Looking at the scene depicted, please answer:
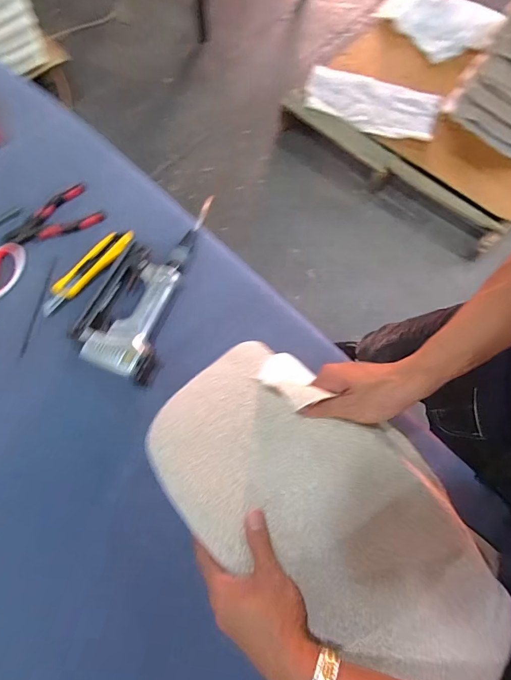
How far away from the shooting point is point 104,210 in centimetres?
60.6

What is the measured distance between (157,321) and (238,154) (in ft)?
4.61

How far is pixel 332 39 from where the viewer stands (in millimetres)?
1938

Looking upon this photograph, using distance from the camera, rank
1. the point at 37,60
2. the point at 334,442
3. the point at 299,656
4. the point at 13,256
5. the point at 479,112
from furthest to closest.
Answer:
the point at 37,60 > the point at 479,112 > the point at 13,256 > the point at 334,442 > the point at 299,656

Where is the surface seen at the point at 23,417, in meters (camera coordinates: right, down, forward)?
(-0.319, 0.107, 0.489)

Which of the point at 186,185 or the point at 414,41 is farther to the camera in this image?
the point at 414,41

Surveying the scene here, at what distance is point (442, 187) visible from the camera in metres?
1.49

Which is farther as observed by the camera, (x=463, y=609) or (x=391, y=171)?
(x=391, y=171)

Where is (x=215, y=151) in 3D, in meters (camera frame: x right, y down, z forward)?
(-0.184, -0.835, 1.682)

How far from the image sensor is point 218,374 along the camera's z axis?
431mm

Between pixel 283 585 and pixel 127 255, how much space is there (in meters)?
0.48

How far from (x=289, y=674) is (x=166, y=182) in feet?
5.33

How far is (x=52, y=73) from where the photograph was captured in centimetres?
170.2

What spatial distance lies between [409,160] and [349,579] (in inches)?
62.62

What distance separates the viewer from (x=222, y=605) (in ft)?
1.06

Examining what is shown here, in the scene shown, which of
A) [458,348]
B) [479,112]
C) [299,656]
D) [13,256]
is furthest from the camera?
[479,112]

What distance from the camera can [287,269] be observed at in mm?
1464

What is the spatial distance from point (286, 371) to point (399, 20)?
202.8 centimetres

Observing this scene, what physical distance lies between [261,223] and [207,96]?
745mm

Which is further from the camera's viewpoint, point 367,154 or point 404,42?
point 404,42

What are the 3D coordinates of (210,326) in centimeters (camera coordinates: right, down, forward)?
(-6.9, -1.9, 55.2)

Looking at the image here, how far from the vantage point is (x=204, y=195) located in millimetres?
1581

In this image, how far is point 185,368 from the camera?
20.91 inches
